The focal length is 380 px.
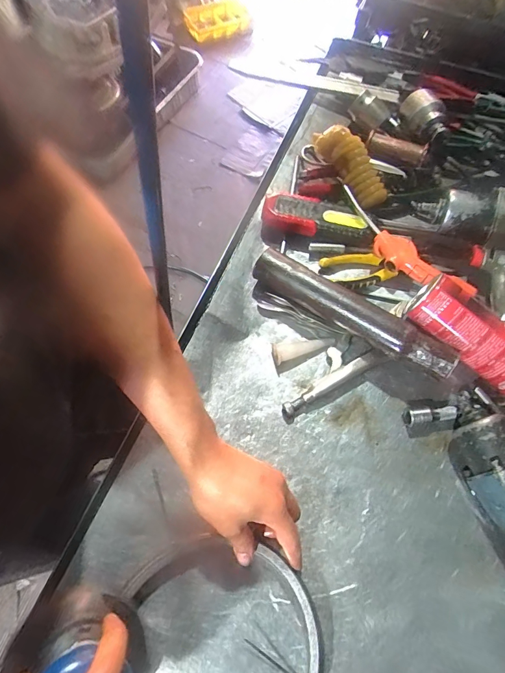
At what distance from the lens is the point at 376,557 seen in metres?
0.412

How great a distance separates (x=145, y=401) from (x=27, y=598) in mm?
1120

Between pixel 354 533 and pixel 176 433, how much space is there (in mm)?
241

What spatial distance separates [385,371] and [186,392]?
0.284 meters

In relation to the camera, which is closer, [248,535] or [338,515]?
[248,535]

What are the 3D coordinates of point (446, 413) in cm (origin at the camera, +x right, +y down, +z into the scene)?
(24.0, 9.6, 47.0)

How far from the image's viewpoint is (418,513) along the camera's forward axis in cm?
43.5

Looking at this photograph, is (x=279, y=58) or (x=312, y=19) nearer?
(x=312, y=19)

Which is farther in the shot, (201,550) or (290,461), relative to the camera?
(290,461)

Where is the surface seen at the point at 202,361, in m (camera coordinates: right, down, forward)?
(-0.063, 0.032, 0.482)

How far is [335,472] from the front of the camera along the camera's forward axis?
44.9 centimetres

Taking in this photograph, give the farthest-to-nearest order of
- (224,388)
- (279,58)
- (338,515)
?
(279,58) → (224,388) → (338,515)

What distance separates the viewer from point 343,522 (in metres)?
0.426

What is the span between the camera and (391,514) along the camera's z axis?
1.419ft

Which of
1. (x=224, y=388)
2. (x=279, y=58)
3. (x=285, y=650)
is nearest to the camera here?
(x=285, y=650)

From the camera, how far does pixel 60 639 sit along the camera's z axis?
0.305 metres

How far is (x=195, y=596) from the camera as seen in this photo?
1.274ft

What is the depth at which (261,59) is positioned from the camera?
0.650m

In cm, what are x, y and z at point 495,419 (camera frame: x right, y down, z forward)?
(27.2, 9.3, 42.5)

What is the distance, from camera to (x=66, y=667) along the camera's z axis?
0.878 feet

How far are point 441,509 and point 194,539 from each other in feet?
0.922

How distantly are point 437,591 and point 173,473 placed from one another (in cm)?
30.7

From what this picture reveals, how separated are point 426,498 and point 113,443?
1.198ft
